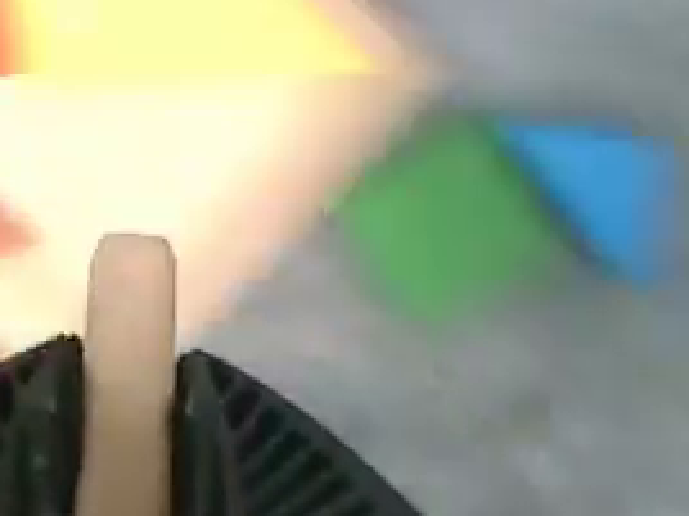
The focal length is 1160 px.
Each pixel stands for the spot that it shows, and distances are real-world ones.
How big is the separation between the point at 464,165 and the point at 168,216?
0.209ft

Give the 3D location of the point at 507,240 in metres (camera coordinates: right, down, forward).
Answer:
(0.035, -0.004, 0.262)

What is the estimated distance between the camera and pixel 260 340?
10.37 inches

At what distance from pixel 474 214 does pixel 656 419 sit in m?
0.076

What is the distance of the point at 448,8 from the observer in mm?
250

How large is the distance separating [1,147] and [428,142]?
0.302 feet

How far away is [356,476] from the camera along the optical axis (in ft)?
0.351

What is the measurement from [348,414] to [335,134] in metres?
0.068

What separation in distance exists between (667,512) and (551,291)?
68 millimetres

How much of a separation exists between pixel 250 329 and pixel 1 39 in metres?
0.085

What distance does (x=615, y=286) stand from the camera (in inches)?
11.11

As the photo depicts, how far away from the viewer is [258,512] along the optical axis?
0.103 m

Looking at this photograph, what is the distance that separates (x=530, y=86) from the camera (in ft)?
0.854

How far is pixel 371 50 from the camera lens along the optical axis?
241mm

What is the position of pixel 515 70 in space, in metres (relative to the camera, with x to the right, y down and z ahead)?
(0.036, -0.041, 0.258)

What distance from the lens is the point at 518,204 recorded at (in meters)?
0.259

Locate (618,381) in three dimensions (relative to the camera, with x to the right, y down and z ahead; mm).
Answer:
(63, 29, 291)

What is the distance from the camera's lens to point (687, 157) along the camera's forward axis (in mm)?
276
